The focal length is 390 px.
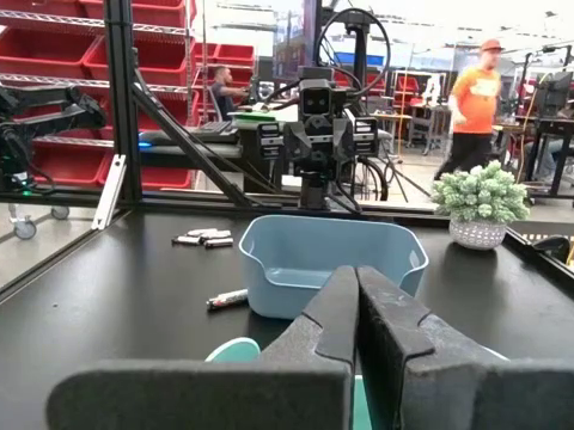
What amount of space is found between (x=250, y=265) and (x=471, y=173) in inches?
18.69

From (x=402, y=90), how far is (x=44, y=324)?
178.26 inches

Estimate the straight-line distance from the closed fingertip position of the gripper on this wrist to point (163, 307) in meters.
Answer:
0.396

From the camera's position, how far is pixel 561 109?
380.7 centimetres

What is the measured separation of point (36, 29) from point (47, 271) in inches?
86.66

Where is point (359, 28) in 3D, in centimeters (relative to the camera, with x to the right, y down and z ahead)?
(27.4, -70.7, 145.6)

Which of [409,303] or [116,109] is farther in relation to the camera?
[116,109]

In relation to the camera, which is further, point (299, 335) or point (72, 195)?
point (72, 195)

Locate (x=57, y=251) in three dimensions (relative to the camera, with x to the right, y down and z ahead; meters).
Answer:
(-0.330, 0.053, 0.584)

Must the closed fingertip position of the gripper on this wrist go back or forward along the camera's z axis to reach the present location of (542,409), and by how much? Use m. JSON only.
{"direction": "back", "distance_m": 0.074}

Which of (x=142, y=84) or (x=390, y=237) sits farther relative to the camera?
(x=142, y=84)

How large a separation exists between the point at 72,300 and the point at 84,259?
0.108m

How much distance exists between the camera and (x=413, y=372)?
0.191 ft

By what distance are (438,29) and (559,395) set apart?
15.996 ft

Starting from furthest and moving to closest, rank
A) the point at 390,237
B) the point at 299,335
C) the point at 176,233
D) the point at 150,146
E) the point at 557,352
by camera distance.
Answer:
the point at 150,146, the point at 176,233, the point at 390,237, the point at 557,352, the point at 299,335

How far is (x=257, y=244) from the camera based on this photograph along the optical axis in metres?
0.529

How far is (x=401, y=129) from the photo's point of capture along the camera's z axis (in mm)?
4533

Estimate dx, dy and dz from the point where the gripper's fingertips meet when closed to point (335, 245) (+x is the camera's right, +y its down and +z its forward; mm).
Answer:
(51, 24, 438)

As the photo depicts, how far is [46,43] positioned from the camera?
2188 mm

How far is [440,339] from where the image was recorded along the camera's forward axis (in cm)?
6.4

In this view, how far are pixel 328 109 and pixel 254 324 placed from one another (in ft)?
1.120

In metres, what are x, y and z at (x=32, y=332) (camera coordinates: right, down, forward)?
(-0.258, 0.120, 0.412)

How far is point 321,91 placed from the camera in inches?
22.97

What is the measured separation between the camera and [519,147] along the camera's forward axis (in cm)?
405.0

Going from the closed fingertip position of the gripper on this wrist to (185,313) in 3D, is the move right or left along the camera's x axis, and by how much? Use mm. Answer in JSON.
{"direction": "left", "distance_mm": 132}

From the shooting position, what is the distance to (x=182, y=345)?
0.398 metres

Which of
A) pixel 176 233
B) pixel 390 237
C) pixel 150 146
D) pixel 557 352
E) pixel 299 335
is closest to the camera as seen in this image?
pixel 299 335
